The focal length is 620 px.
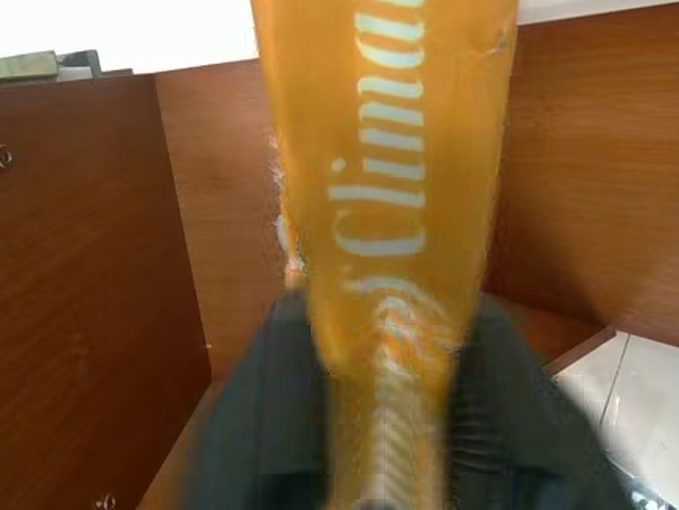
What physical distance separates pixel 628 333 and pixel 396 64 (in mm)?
360

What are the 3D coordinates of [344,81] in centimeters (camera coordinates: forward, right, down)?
(6.0, 0.0, -1.7)

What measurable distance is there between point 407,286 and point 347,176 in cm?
1.3

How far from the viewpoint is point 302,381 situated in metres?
0.064

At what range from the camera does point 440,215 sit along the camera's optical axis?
0.063 meters

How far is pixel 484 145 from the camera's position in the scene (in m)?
0.063

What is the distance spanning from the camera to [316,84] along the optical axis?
6.0 centimetres

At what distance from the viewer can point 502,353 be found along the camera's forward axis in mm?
69

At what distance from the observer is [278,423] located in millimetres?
60

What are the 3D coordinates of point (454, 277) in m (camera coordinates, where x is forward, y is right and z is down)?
(0.065, 0.012, 0.002)

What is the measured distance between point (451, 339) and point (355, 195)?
0.019m

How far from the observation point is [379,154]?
61 mm

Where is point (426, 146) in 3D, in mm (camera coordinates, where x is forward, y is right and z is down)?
(61, 9, -11)

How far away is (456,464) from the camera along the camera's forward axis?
0.216 feet

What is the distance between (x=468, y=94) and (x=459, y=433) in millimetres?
35

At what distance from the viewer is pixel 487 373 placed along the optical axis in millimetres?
67
